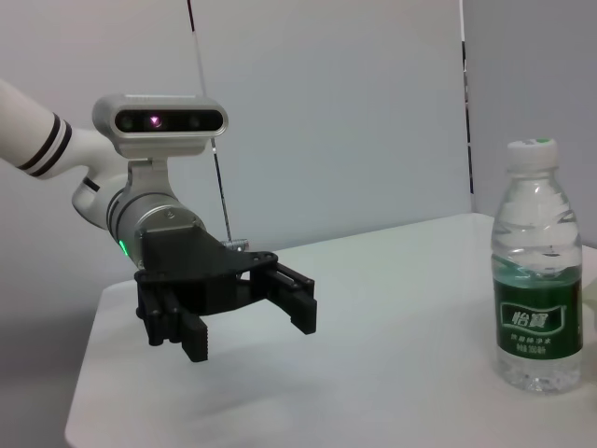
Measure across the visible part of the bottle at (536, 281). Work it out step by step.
Physical size ~ 18.3 cm
Opposite edges: (534, 139), (539, 392)
Size in the image = sqrt((539 - 534)**2 + (392 - 139)**2) = 253 px
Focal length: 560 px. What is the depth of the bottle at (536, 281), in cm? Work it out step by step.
Distance from the camera = focal length * physical size / size in the image = 560 * 18.3 / 253 = 40.5 cm
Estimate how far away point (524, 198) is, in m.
0.390
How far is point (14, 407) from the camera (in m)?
0.849
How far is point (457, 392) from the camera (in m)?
0.432
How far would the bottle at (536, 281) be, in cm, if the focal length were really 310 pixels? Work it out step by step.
Distance from the camera = focal length * physical size / size in the image = 310 * 18.3 / 253 = 22.4 cm
